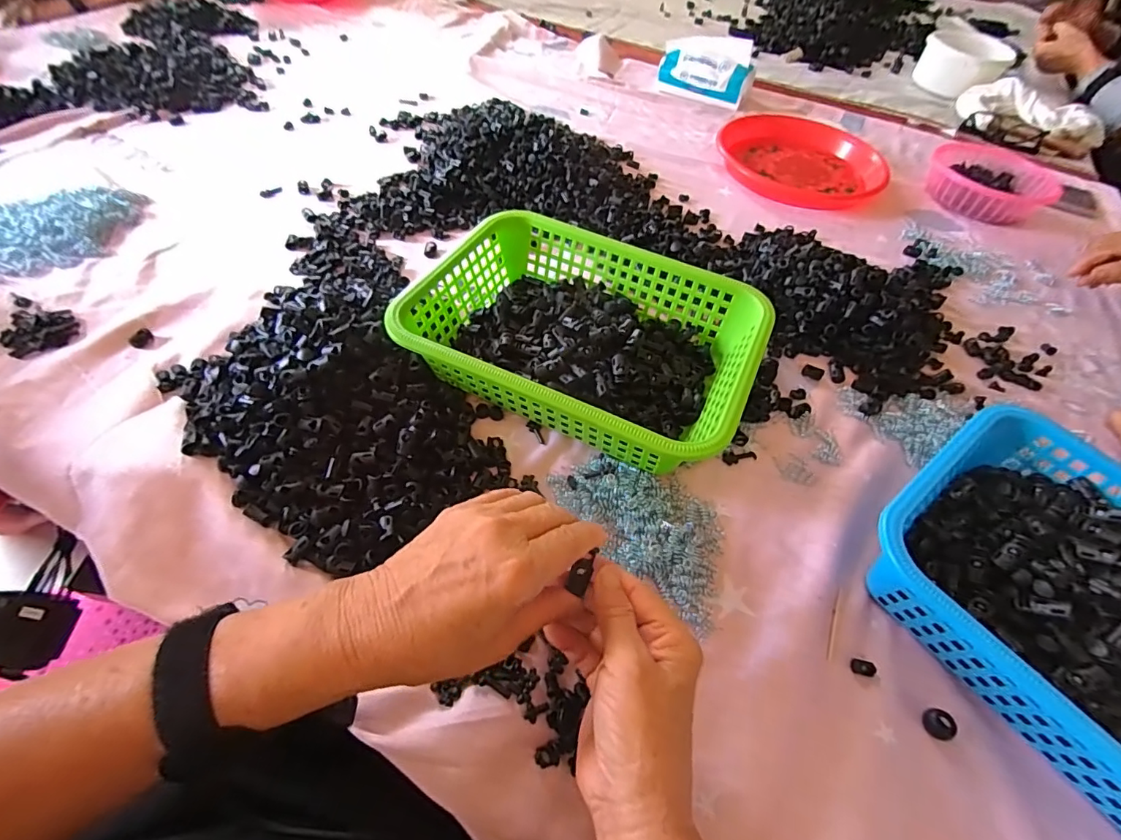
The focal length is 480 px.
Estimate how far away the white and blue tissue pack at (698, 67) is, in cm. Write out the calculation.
Edges: (657, 72), (753, 72)
Physical size ≈ 17.2 cm
Size in the image = 753 - 657 = 96 px
Depth = focal length * physical size / size in the image = 480 * 17.2 / 96 = 86.0 cm
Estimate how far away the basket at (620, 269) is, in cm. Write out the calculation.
Edges: (398, 295), (741, 421)
Physical size ≈ 33.8 cm
Size in the image = sqrt((741 - 398)^2 + (421 - 295)^2) = 365 px
Depth = focal length * physical size / size in the image = 480 * 33.8 / 365 = 44.4 cm
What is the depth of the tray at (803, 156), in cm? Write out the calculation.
Edges: (715, 141), (888, 184)
Physical size ≈ 27.2 cm
Size in the image = sqrt((888 - 715)^2 + (184 - 141)^2) = 178 px
Depth = focal length * physical size / size in the image = 480 * 27.2 / 178 = 73.3 cm
